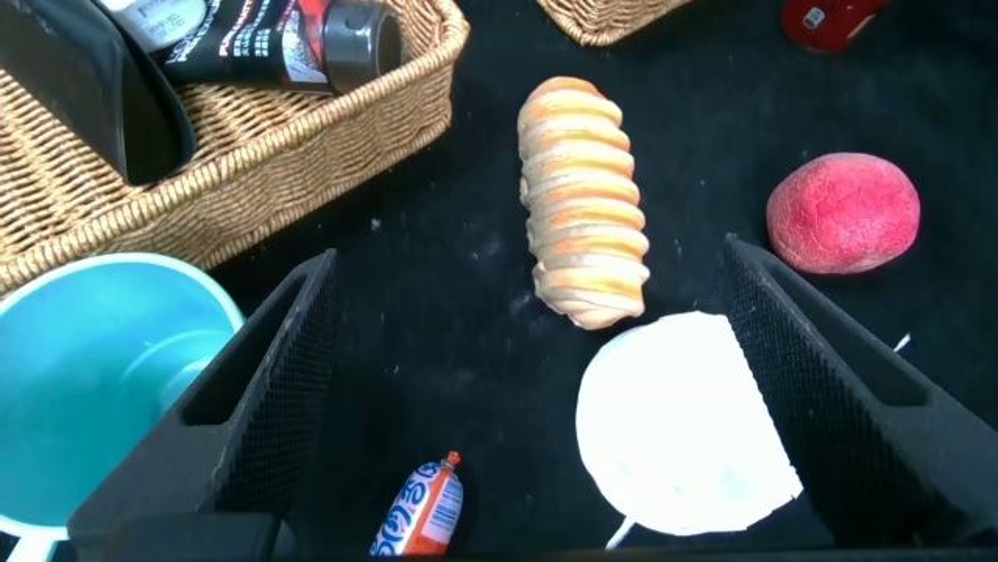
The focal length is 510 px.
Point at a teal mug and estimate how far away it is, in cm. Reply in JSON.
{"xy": [116, 327], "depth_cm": 18.3}
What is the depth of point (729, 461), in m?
0.248
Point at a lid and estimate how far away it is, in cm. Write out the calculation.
Location: (362, 33)
Opposite edges: (323, 47), (401, 47)
Size in pixels = 401 - 323 = 78 px
Real size ~ 4.1 cm
Distance = focal length * real size / size in pixels = 510 * 4.1 / 78 = 26.8 cm
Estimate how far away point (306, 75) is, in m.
0.262
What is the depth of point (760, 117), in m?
0.344
